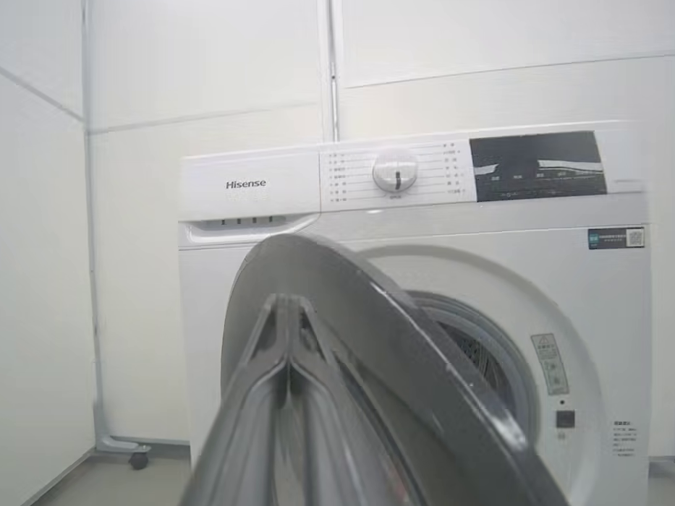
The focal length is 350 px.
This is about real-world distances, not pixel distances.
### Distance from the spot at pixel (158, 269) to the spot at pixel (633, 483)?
114.3 cm

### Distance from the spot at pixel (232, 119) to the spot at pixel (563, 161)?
88.0 cm

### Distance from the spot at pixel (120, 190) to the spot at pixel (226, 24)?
59.8 cm

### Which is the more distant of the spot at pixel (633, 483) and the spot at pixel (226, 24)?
the spot at pixel (226, 24)

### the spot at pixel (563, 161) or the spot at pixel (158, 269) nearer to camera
the spot at pixel (563, 161)

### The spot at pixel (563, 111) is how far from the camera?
97.8 cm

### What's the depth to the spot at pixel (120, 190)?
105.2 cm

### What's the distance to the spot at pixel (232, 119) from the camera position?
103.4 cm

